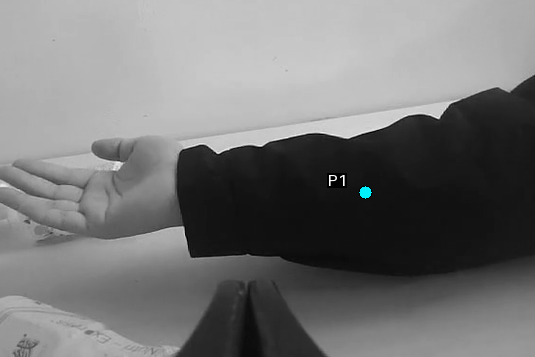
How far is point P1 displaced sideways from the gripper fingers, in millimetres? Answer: right: 83 mm
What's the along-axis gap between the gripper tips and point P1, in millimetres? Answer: about 186 mm
